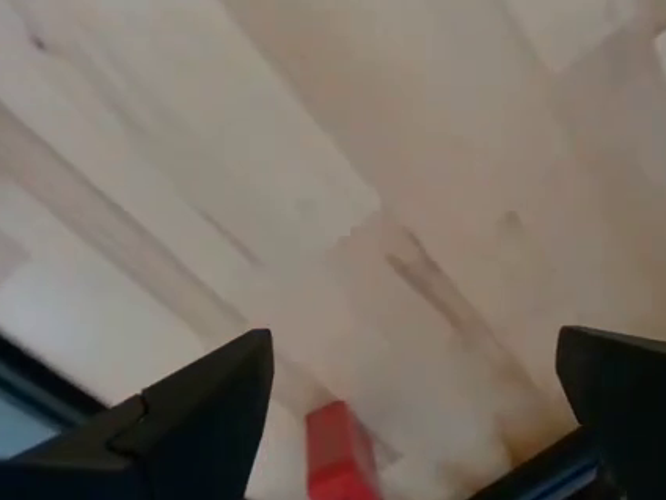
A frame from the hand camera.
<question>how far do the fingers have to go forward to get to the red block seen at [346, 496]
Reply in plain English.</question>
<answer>In the pointing direction, the distance still to close between the jaws and the red block seen at [346, 496] is 10.2 cm.</answer>
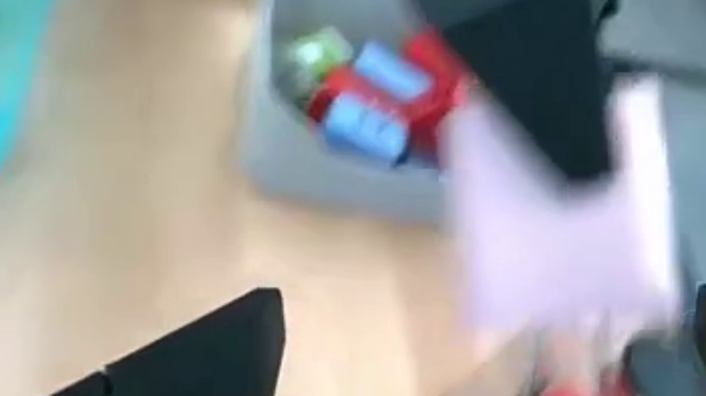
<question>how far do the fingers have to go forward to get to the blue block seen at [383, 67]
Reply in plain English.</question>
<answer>In the pointing direction, the distance still to close between the jaws and the blue block seen at [383, 67] is 32.2 cm.</answer>
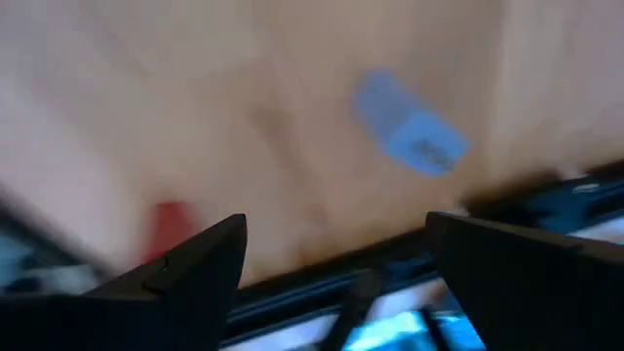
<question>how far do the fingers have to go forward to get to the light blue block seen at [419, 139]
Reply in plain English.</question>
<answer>In the pointing direction, the distance still to close between the jaws and the light blue block seen at [419, 139] is 6.0 cm.</answer>
